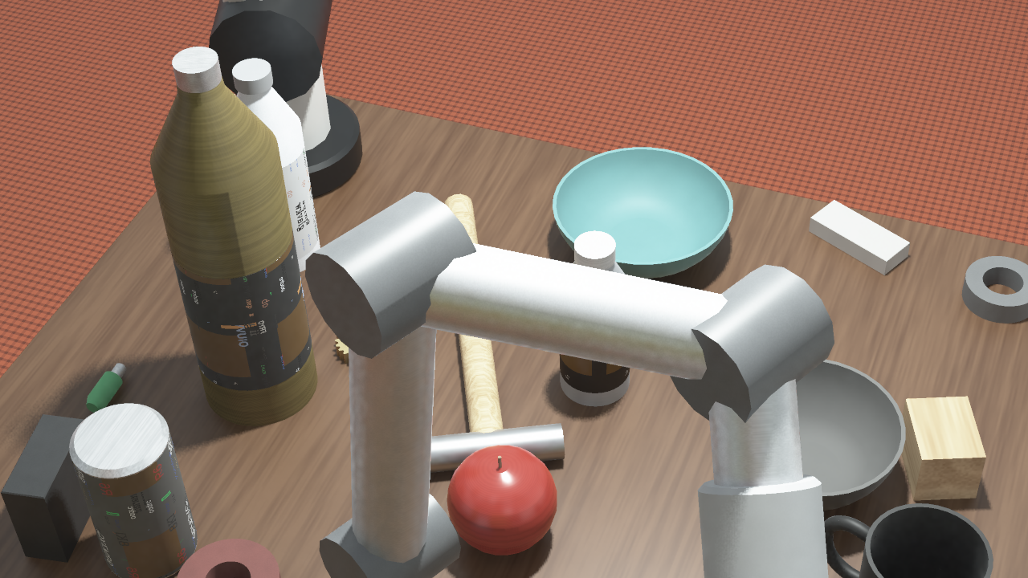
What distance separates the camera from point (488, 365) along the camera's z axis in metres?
1.262

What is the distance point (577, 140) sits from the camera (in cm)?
274.8

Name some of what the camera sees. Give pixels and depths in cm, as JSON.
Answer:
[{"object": "bowl", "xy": [646, 208], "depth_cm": 141.6}, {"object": "bottle", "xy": [233, 248], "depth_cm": 113.1}]

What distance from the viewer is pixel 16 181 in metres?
2.721

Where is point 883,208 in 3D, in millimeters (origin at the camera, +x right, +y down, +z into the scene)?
(585, -128, 2597)

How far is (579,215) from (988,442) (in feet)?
1.275

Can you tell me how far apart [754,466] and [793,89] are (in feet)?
6.835

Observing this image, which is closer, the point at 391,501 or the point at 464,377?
the point at 391,501

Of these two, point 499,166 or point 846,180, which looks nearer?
point 499,166

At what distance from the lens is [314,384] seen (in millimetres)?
1276

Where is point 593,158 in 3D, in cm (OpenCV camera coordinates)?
(6.8, -11.2, 140.4)

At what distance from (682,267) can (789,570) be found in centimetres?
53.0

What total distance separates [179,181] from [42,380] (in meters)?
0.290

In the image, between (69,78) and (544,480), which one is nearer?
(544,480)

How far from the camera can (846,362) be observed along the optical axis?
128.3 cm

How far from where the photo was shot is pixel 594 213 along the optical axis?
1.406m

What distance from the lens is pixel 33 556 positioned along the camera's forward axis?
117.0 centimetres

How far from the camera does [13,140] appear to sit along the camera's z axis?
9.185ft
